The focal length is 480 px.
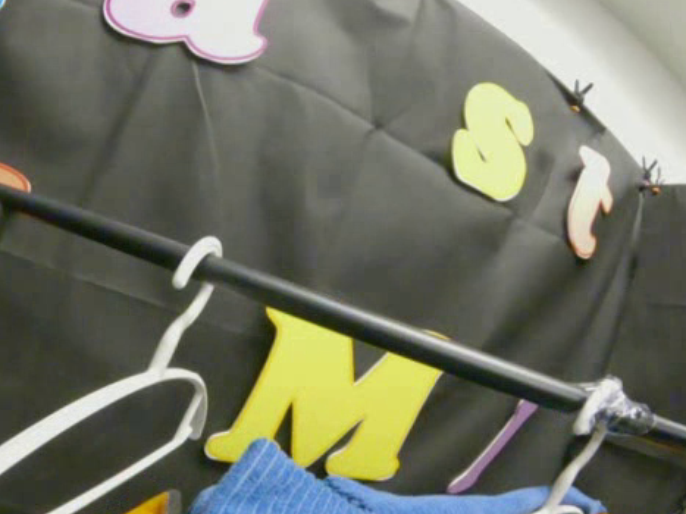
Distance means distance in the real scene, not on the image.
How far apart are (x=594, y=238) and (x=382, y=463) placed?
2.087 feet

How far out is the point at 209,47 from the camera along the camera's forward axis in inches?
19.76

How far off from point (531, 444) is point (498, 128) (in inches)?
25.96

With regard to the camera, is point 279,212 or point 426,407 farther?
point 426,407

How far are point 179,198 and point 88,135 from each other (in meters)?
0.132

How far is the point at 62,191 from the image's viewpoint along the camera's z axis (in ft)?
1.409

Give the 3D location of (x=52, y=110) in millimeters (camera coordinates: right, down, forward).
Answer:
(-302, -193, 419)

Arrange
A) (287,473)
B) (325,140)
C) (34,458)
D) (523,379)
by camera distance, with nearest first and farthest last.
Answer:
(287,473) → (523,379) → (34,458) → (325,140)

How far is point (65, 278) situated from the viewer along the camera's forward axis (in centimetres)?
42.8

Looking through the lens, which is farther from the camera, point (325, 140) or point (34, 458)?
point (325, 140)

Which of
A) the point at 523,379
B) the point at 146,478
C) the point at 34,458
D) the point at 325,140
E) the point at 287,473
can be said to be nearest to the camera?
the point at 287,473

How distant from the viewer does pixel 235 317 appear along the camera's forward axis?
1.725 ft

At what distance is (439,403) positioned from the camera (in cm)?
69.7

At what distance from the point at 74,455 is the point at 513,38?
1061 millimetres

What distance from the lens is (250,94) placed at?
0.535 m

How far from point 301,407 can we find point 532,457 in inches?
22.76

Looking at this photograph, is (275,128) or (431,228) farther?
(431,228)

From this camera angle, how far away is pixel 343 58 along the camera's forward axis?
0.603m

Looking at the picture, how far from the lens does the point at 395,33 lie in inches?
25.53

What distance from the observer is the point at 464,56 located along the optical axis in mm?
713

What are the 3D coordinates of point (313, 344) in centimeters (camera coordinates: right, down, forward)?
(-3.4, 12.1, 56.7)

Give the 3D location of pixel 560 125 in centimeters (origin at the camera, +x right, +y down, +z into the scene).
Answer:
(45.3, -29.3, 83.7)

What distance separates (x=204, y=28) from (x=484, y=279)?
0.566 m
